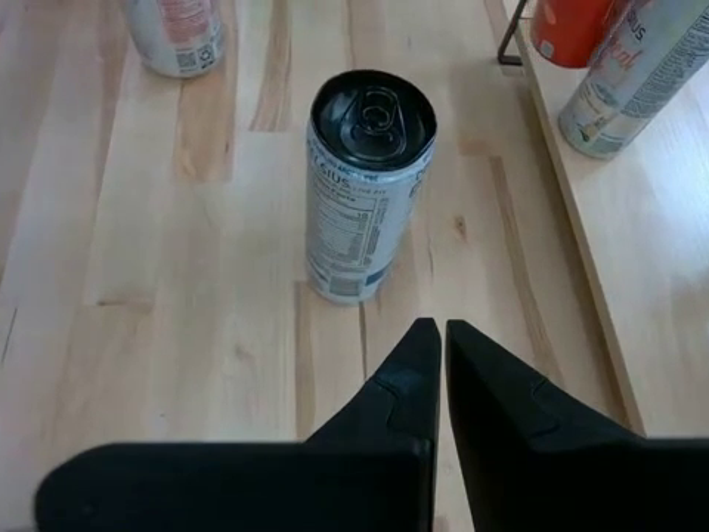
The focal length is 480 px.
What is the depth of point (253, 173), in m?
0.362
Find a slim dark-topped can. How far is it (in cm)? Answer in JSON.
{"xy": [371, 127], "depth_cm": 20.4}
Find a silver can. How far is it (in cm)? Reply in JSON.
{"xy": [177, 31], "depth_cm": 34.5}
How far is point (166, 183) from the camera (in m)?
0.345
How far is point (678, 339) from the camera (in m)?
0.317
